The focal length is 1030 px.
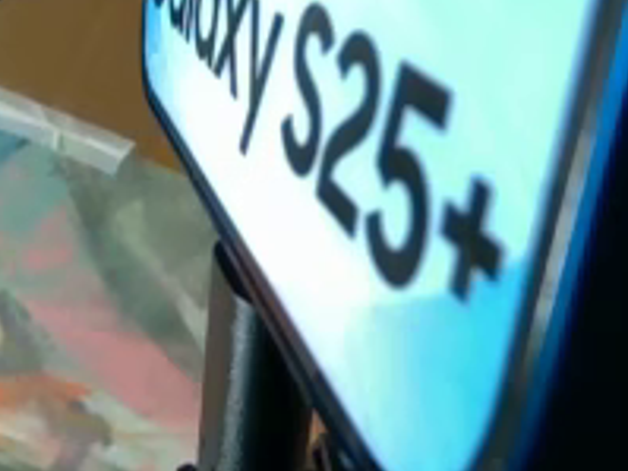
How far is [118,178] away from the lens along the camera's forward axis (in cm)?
95.0

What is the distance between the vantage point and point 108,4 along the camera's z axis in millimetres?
829

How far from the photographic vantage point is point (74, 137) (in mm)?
911

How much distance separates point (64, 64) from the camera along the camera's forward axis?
0.859 metres

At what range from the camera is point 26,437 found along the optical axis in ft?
3.711

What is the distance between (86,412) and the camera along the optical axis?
112.0 centimetres

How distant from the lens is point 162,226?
99.0 cm

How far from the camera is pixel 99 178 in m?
0.946

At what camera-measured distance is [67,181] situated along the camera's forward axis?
3.094ft
